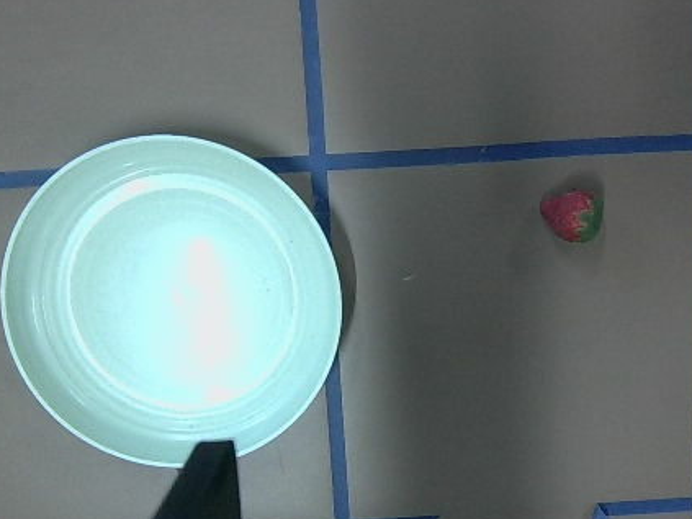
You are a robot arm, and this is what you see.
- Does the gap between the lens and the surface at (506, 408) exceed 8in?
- Yes.
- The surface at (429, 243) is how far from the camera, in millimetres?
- ~464mm.
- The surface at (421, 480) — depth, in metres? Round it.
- ~0.49m.
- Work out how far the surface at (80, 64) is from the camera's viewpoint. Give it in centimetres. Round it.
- ~46cm.
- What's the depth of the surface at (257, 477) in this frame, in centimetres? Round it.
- ~50cm.
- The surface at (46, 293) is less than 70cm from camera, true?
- Yes.
